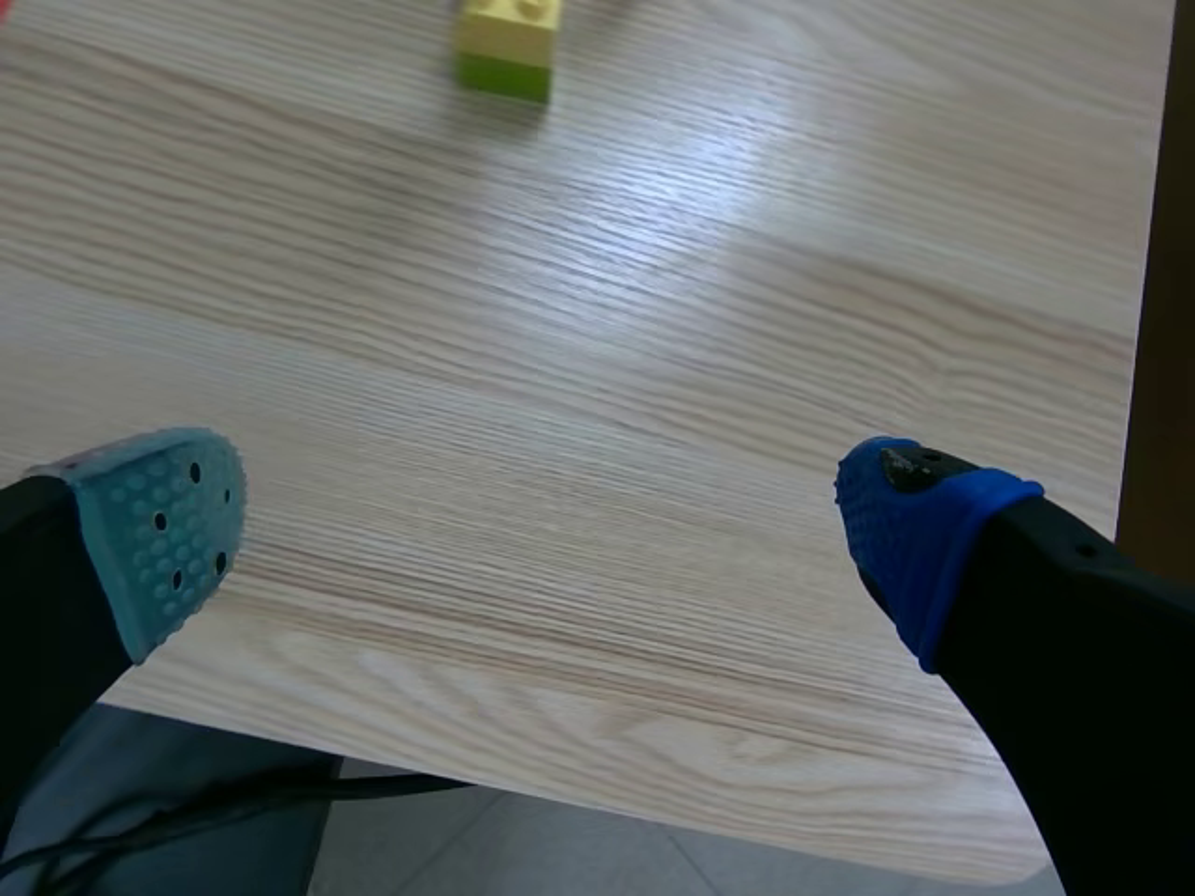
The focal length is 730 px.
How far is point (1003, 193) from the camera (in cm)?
28.6
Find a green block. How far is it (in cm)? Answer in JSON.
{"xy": [495, 75], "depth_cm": 25.6}
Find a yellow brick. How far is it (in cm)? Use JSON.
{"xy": [499, 28], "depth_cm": 23.4}
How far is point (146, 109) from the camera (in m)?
0.248
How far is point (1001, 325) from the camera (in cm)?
27.9
